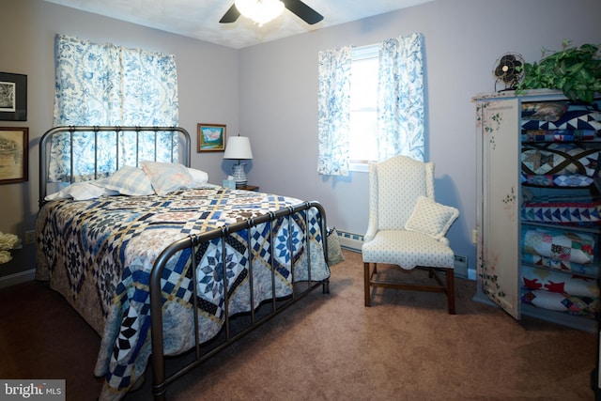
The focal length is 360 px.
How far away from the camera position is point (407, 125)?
10.9ft

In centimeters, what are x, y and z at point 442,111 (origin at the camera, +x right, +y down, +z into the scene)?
(126, -79, 322)

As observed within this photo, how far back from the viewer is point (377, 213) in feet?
10.3

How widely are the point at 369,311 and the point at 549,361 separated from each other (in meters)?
1.07

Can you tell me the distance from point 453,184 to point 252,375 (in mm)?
2347

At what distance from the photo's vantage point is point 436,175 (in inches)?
131

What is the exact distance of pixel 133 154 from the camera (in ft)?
12.2

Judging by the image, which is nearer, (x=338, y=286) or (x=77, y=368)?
(x=77, y=368)

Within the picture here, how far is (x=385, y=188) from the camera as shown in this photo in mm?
3166

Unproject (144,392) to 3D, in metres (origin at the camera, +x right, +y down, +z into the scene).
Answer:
(-0.77, 0.94, 1.79)

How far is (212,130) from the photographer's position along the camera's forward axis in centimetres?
455

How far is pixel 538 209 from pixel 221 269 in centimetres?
204

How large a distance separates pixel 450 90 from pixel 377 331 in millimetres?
2143

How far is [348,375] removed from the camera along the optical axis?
189 centimetres

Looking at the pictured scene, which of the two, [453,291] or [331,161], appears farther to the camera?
[331,161]

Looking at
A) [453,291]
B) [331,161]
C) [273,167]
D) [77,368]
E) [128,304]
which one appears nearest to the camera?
[128,304]

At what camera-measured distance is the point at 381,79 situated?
3.46m

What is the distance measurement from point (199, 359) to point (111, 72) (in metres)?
2.90

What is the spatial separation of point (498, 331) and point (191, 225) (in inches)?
78.9

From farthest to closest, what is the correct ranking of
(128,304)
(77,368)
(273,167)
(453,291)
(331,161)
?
1. (273,167)
2. (331,161)
3. (453,291)
4. (77,368)
5. (128,304)

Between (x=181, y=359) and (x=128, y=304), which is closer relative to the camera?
(x=128, y=304)

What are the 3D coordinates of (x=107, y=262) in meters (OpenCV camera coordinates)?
(-1.01, 0.32, 1.89)

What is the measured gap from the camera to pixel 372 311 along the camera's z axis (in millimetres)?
2594
